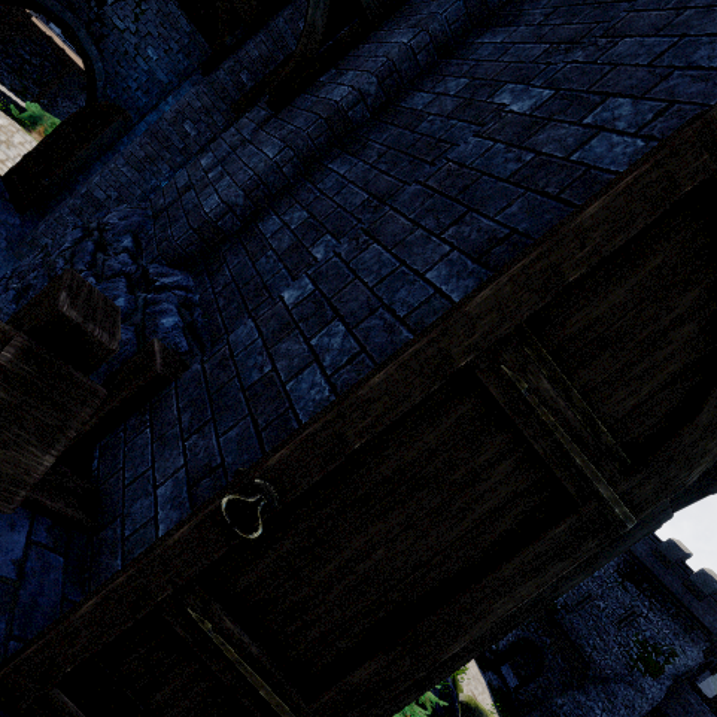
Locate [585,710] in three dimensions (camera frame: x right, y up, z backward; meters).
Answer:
(15.24, -23.91, -36.19)

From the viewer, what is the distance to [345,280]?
2278 millimetres

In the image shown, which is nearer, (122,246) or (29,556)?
(29,556)

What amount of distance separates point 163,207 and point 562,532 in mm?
4828

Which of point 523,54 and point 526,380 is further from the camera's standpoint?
point 523,54

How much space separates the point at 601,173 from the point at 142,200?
994cm

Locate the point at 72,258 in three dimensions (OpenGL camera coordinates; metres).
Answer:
(-2.87, 1.02, -4.45)

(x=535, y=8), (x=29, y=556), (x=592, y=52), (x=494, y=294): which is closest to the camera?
(x=494, y=294)

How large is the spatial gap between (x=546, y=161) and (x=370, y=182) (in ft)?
5.15

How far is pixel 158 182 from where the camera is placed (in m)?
9.31

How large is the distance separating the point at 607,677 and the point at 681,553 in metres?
10.3

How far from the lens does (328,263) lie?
8.04ft

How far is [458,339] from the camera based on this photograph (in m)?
1.34

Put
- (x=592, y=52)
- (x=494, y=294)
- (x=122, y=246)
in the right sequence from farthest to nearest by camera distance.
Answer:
(x=122, y=246), (x=592, y=52), (x=494, y=294)

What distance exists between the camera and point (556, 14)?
11.2 ft

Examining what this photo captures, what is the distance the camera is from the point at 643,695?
35860 mm

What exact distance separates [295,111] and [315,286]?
9.37ft

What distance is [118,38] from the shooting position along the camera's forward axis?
33.3 feet

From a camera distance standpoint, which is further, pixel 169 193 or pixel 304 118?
pixel 169 193

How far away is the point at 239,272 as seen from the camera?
3620 millimetres

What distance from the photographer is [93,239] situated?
15.0ft

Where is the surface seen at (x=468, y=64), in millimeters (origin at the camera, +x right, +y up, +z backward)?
(841, 2305, -3671)

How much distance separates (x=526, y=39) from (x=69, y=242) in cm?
449
